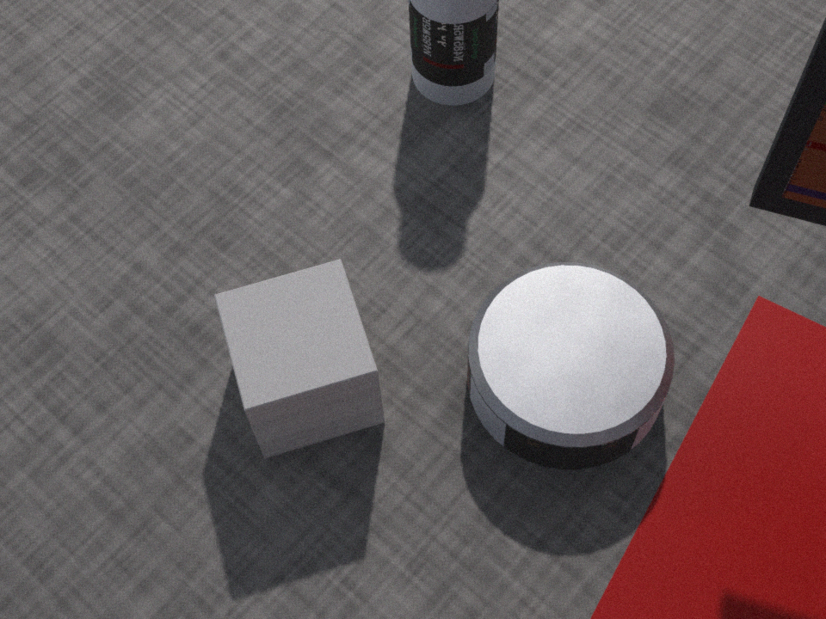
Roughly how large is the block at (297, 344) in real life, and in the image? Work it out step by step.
Physical span ≈ 7.3 cm
Endpoints: (278, 277), (324, 439)
Span in the image = √((324 − 278)² + (439 − 277)²) = 168 px
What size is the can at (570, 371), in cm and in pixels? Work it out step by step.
Physical span ≈ 8.8 cm
Endpoints: (570, 262), (570, 469)
Span in the image = 469 − 262 = 207 px
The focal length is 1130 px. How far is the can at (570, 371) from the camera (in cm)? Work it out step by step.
Depth = focal length × physical span ÷ span in the image = 1130 × 8.8 ÷ 207 = 48.0 cm
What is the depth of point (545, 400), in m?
0.45
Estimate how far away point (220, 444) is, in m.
0.48
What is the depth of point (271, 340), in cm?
44.8
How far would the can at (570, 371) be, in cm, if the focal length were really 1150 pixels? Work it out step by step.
Depth = focal length × physical span ÷ span in the image = 1150 × 8.8 ÷ 207 = 48.9 cm
